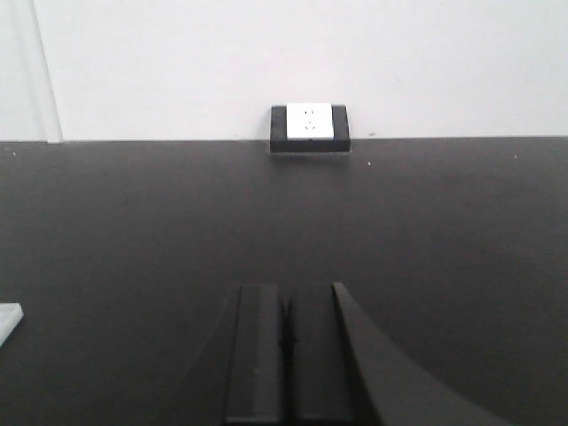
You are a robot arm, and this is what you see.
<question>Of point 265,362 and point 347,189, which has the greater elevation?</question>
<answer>point 265,362</answer>
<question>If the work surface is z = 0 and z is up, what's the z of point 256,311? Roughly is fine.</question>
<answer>19 centimeters</answer>
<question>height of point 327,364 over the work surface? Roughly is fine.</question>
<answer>19 centimeters</answer>
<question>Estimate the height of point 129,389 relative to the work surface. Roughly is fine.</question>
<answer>0 centimeters</answer>
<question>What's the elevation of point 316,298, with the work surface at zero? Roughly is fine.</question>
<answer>19 centimeters</answer>
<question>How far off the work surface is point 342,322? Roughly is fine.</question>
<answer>19 centimeters</answer>
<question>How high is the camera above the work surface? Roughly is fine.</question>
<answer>25 centimeters</answer>
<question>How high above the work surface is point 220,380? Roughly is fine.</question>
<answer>19 centimeters</answer>
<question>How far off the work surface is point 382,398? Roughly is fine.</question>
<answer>19 centimeters</answer>
